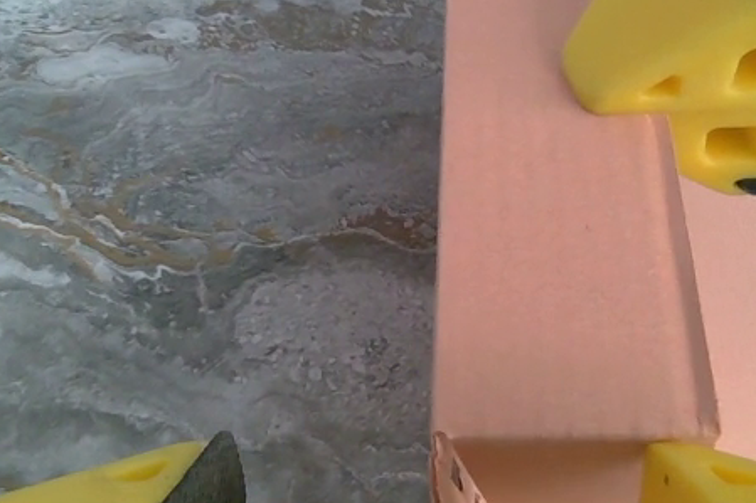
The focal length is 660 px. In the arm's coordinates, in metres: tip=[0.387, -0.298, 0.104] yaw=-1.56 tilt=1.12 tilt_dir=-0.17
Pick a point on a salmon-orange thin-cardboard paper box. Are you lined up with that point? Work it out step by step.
Salmon-orange thin-cardboard paper box: at (623, 303)
Going straight down, the gripper lands at: (436, 478)
Gap right in the image ~ 0.021 m
Gap up in the image ~ 0.021 m
Image right, in the arm's axes = (cos(yaw), sin(yaw)) = (cos(-1.56), sin(-1.56)) = (0.011, -1.000)
Image up, in the arm's axes = (-sin(yaw), cos(yaw)) = (1.000, 0.011)
Move = gap right * image right + gap up * image up = 0.021 * (0.011, -1.000) + 0.021 * (1.000, 0.011) = (0.021, -0.021) m
Goal = tip + move = (0.387, -0.298) + (0.021, -0.021) = (0.408, -0.319) m
Distance to move = sqrt(0.021**2 + (-0.021)**2) = 0.030 m
Lined up (within 0.02 m)? 0.030 >= 0.02, so no
